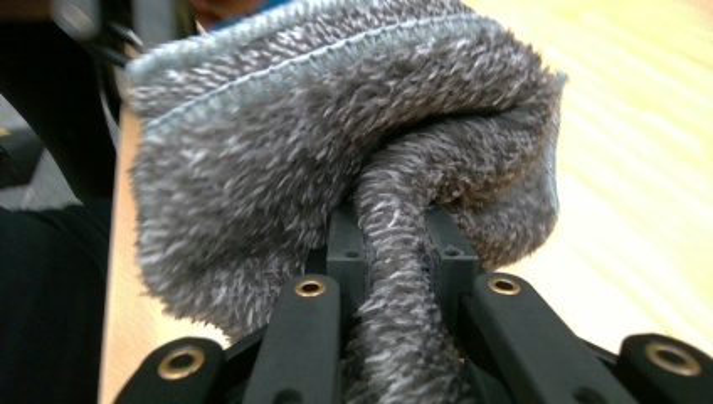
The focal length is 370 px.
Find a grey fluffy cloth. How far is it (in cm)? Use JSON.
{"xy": [377, 103], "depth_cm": 8.2}
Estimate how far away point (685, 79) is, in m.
0.285
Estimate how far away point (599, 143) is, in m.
0.238
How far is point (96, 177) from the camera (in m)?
0.395
